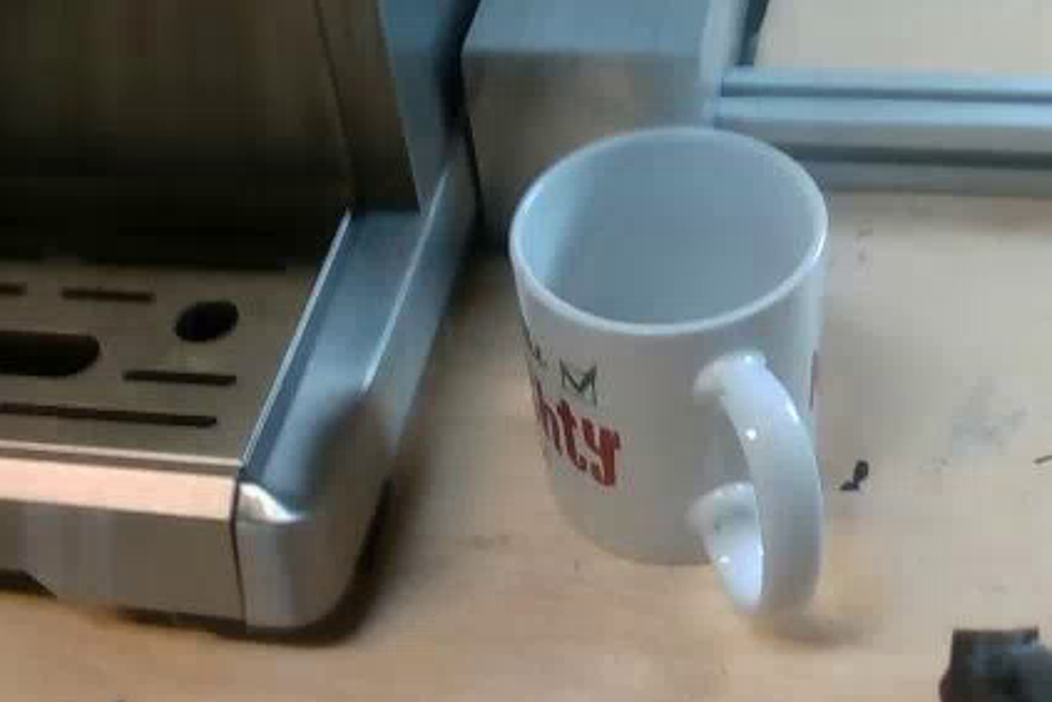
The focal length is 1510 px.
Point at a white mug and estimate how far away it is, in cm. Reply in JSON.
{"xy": [675, 354], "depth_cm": 36.9}
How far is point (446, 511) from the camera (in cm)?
45.7
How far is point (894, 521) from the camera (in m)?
0.434
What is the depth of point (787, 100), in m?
0.524
